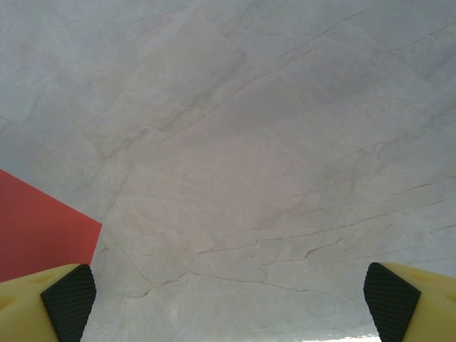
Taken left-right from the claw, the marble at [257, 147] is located 22 millimeters right.
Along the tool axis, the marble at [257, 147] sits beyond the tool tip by 122 millimeters.
